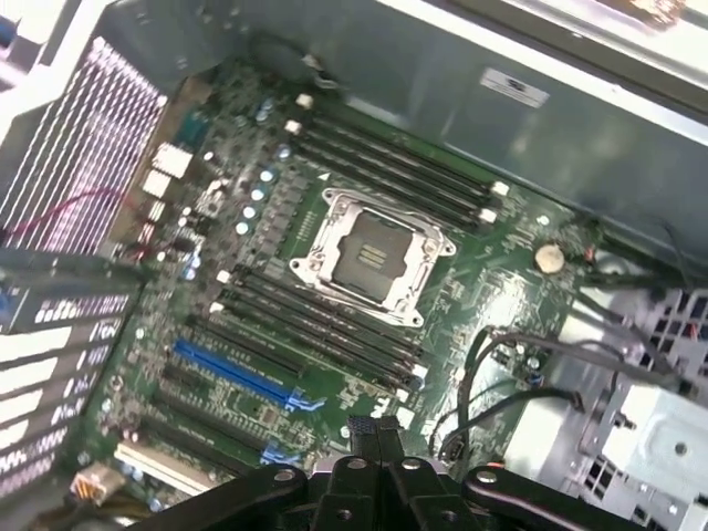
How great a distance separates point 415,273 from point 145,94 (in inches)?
8.17

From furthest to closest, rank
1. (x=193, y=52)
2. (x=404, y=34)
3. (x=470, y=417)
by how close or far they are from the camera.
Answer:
(x=470, y=417) → (x=193, y=52) → (x=404, y=34)

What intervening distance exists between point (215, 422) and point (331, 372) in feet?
0.302

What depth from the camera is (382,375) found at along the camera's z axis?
0.310 m

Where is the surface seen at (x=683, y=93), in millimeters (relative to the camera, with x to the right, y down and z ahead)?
(125, -67, 163)

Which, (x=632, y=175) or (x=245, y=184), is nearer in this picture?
(x=632, y=175)

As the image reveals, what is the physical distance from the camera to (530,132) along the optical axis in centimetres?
23.6

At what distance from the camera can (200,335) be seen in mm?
317

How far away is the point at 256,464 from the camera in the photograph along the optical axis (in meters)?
0.312

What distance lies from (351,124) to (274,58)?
6.7 cm

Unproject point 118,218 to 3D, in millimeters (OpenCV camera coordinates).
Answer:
(-156, -35, 288)

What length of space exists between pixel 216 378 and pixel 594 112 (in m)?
0.282

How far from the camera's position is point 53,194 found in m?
0.225

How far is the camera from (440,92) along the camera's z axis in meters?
0.238

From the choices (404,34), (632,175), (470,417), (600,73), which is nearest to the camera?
(600,73)

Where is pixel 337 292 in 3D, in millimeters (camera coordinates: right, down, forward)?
(-11, 16, 313)

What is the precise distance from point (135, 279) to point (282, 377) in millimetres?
130

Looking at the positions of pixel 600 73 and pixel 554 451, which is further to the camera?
pixel 554 451

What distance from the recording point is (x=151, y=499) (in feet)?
1.030

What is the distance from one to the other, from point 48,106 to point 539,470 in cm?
38.0

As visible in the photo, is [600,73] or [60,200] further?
[60,200]

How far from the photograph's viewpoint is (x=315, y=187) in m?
0.317

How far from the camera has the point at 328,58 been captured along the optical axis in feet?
0.865
